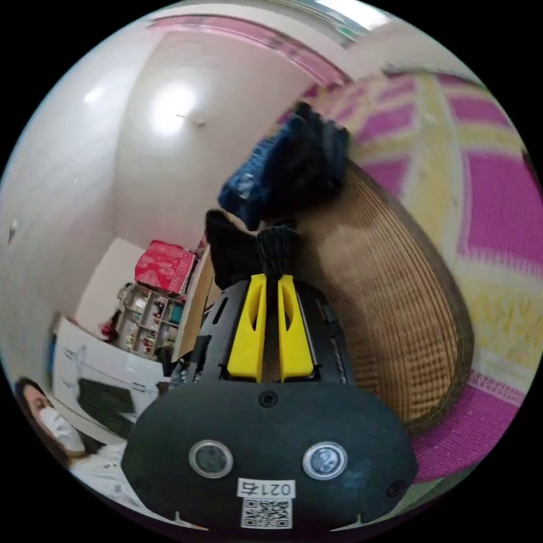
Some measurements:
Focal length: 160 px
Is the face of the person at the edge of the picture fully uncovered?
No, the person is wearing a white face mask.
I need to know if pixel (141, 339) is closer than 1 m to the camera. Return a boolean.
False
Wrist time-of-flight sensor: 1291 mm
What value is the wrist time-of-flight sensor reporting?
1291 mm
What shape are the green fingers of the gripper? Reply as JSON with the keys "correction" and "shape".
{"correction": "The gripper fingers are yellow, not green.", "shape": "long and narrow, tapering toward the tips"}
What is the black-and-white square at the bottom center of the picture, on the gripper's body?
It is a QR code on a label.
I'd like to know the distance between pixel (151, 362) and pixel (331, 150). I need it in m. Roughly is fine.
3.0
Note to self: check how much farther pixel (179, 315) is from the camera than pixel (362, 347). I need it in m. Roughly is fine.
2.7
What's the depth of the red box @ (164, 263) in this frame? I need it in m. Roughly is fine.
2.8
